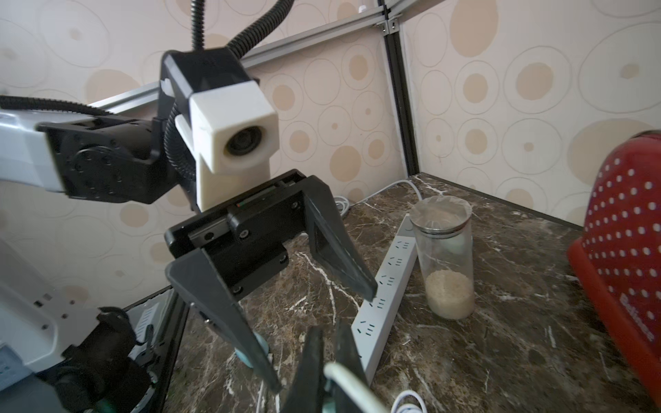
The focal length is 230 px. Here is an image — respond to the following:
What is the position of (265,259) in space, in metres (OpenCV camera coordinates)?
(-0.050, 0.040, 0.181)

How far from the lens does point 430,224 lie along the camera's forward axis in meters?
0.268

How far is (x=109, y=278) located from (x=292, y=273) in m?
0.488

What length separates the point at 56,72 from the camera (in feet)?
1.468

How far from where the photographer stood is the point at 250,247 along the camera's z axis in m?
0.169

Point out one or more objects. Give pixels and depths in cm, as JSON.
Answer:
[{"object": "jar lid", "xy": [439, 214], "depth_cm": 27.6}]

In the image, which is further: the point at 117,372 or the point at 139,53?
the point at 139,53

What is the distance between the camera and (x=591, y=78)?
34.1 centimetres

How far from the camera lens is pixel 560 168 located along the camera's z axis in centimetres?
41.8

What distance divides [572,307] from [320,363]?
387 millimetres

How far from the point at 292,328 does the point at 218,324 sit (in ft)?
1.041

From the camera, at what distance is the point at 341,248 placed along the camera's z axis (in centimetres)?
15.1

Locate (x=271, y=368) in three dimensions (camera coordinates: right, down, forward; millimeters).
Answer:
(-28, 73, 110)

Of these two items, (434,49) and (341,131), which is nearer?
(434,49)

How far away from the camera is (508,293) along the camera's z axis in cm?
33.1

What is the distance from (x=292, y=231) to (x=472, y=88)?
0.534 m

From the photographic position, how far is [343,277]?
167mm

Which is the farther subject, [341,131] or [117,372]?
[341,131]
